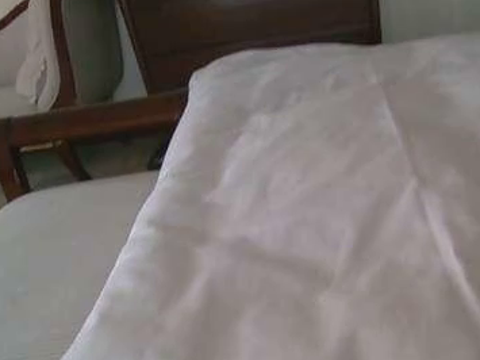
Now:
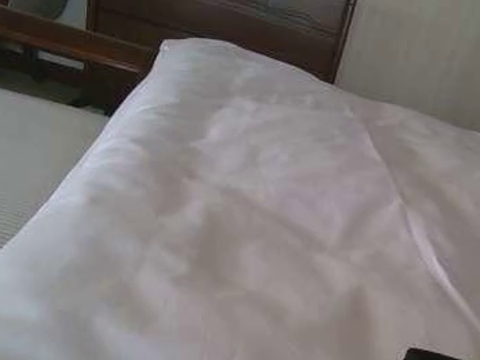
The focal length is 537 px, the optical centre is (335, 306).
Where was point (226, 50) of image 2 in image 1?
[242, 63]
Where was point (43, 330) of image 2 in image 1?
out of view
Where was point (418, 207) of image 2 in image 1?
[437, 182]
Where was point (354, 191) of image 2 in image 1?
[366, 190]
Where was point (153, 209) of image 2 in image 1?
[155, 305]
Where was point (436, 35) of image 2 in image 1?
out of view
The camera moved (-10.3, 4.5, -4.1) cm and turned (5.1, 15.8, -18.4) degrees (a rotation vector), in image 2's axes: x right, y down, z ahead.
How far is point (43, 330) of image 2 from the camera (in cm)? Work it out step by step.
Same point in image 1: out of view, so can't triangulate
Depth: about 24.6 cm
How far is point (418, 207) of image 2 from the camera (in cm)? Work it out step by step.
Same point in image 1: (437, 182)
Lens distortion: small
Without the rotation = (437, 182) rotated by (-5.1, -15.8, 18.4) degrees = (315, 247)
Disparity in x = 315 - 418 = -103 px
Pixels from centre = 315 - 335 = -20 px
Depth = (focal length * move right - pixels from centre * move ahead) / disparity = (537 * (-10.3) - (-20) * (-4.1)) / (-103) = (-5531.1 - 82) / (-103) = -5613.1 / (-103) = 54.5 cm
